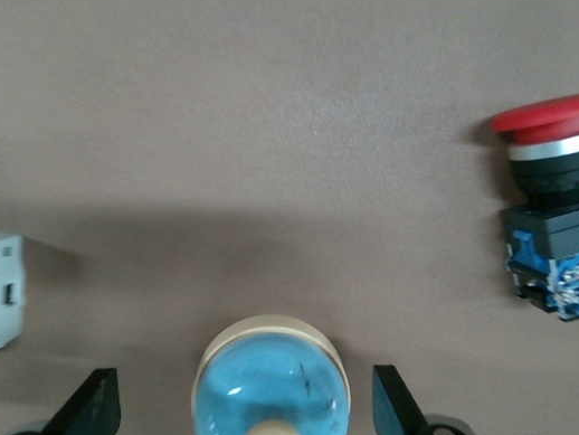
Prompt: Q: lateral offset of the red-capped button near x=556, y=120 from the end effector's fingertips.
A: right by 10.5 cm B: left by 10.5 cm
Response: A: right by 10.5 cm

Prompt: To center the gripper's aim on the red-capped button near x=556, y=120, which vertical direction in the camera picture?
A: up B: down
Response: A: up

